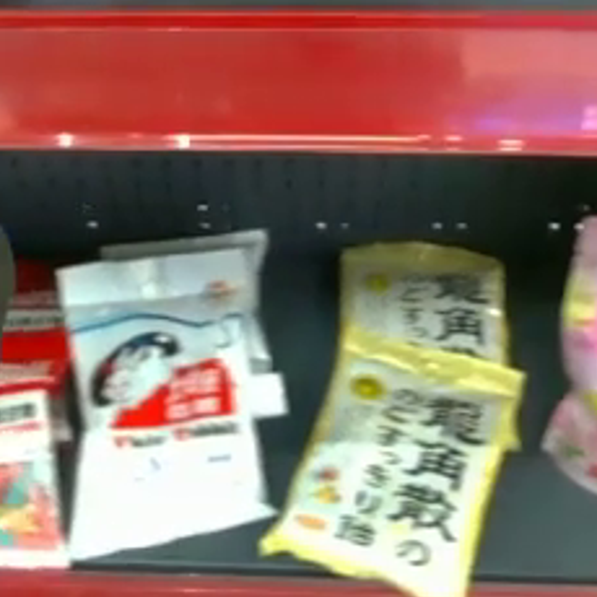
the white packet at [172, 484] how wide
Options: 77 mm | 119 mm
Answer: 119 mm
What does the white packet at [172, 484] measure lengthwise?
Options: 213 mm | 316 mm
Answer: 213 mm
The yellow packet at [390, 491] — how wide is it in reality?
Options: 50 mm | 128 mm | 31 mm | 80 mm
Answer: 128 mm
